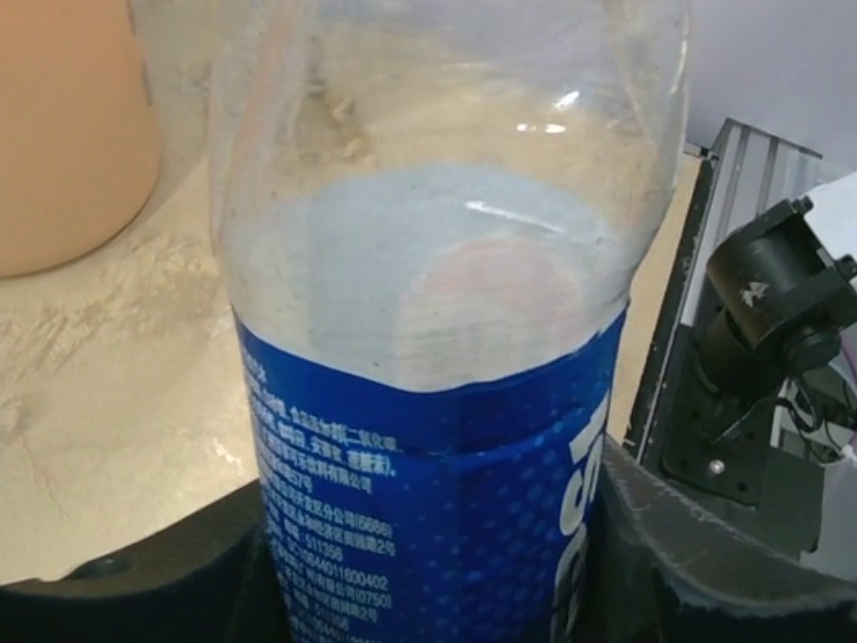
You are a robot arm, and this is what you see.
What's the lateral misalignment of the plastic bottle relative to the jaws, in meters?
right 0.004 metres
from the fingertips, is the blue Pepsi label under 0.04 metres away
no
The plastic bottle is how far from the camera, in meters?
0.073 metres
